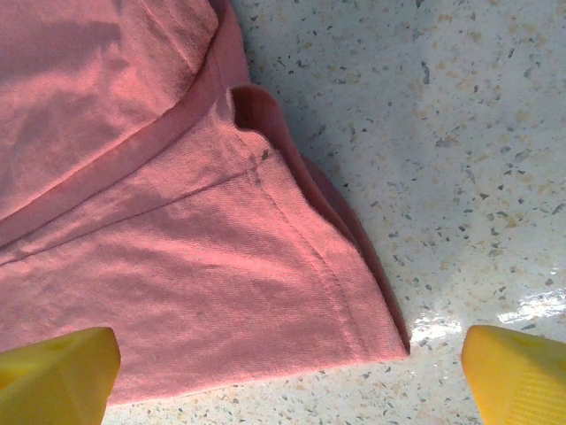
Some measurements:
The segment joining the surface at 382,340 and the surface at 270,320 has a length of 5.2 centimetres.
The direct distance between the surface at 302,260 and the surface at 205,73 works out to 9.1 centimetres.
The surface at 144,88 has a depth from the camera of 16.0 centimetres.
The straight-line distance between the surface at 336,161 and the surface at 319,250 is 3.7 centimetres.
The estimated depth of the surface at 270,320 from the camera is 16.4 centimetres.
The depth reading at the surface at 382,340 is 14.4 centimetres.
